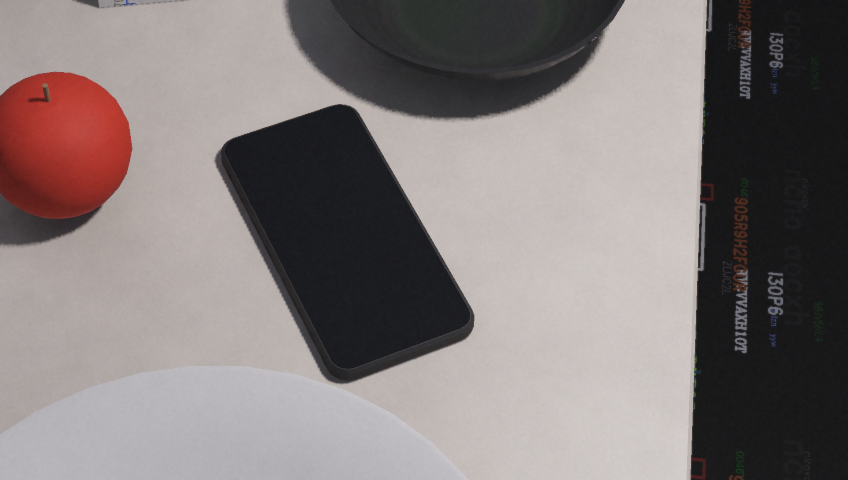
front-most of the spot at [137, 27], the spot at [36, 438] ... The spot at [36, 438]
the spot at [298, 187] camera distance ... 0.908 m
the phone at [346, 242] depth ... 0.889 m
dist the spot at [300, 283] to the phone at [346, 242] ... 0.032 m
